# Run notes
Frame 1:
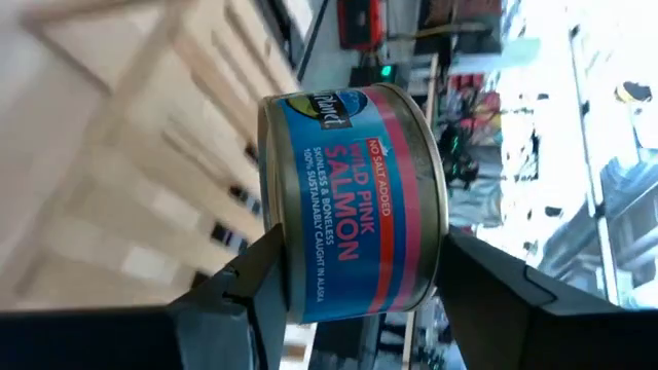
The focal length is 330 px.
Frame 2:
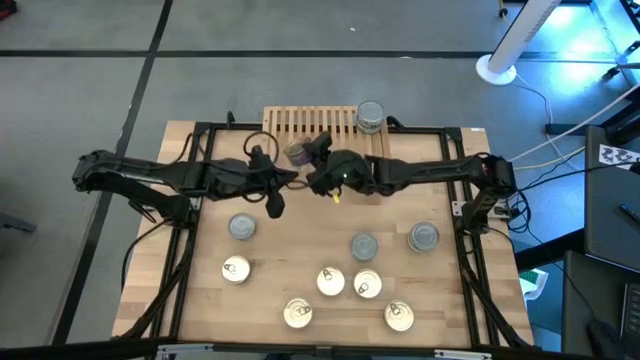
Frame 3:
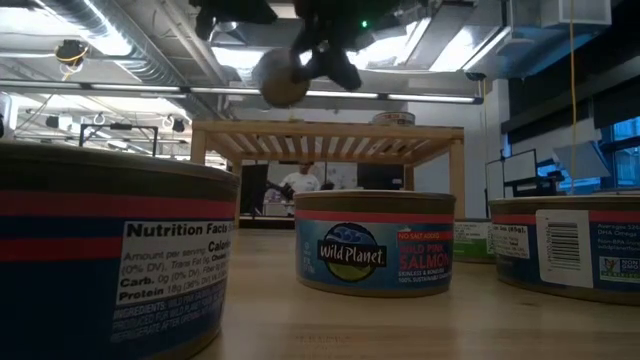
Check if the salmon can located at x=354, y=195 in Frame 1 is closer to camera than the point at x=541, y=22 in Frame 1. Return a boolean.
True

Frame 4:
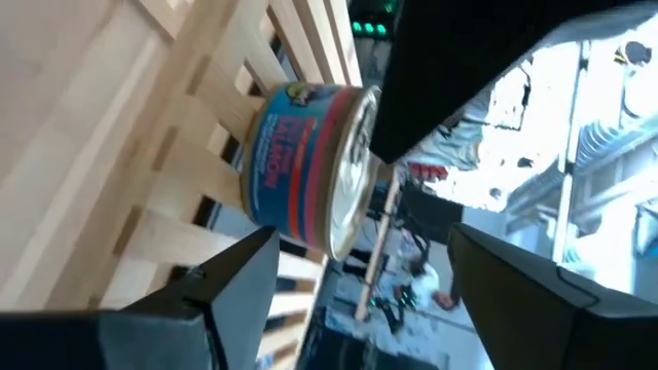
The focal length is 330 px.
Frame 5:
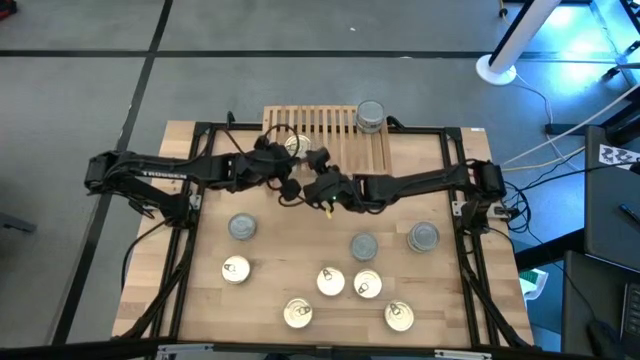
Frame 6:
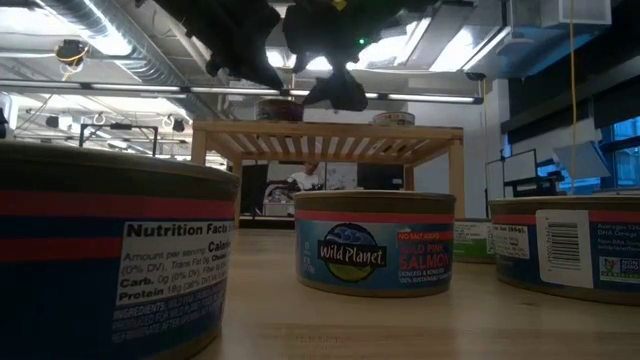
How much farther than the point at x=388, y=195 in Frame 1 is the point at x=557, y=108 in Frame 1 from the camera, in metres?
3.53

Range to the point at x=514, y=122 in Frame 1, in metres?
3.78

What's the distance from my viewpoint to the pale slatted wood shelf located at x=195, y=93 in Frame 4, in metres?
0.11

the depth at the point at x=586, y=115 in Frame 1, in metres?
3.48

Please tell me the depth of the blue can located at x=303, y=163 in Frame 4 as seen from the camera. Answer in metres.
0.13

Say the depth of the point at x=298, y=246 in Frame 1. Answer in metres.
0.09

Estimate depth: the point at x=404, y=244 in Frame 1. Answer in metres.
0.09

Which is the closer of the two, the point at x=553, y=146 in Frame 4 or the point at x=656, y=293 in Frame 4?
point at x=656, y=293 in Frame 4

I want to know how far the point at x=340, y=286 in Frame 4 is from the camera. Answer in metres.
3.47

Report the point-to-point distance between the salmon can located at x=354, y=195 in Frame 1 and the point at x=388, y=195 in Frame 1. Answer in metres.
0.01

